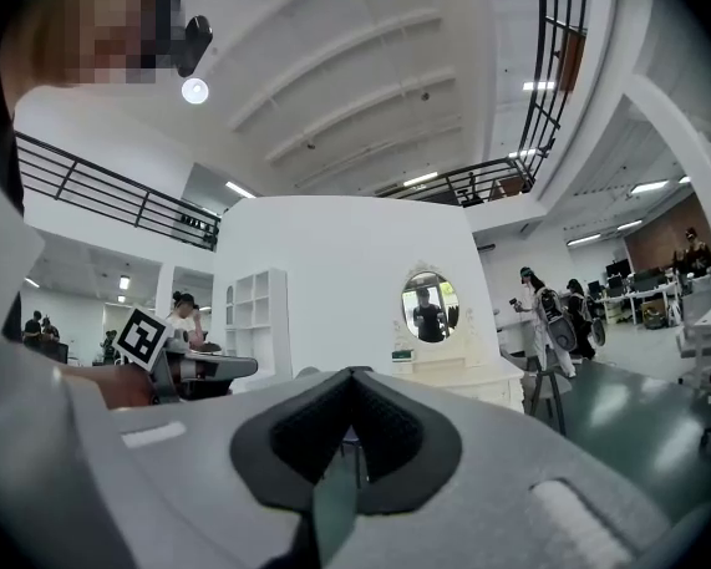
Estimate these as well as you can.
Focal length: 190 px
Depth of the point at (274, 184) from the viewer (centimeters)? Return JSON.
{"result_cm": 505.4}

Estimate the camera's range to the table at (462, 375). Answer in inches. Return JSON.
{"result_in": 39.2}

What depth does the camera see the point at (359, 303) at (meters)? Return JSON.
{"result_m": 1.684}

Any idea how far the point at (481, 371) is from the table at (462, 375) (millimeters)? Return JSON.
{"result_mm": 123}

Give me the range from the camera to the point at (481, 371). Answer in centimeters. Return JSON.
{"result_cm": 97.5}

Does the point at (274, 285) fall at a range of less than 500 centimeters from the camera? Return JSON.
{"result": true}

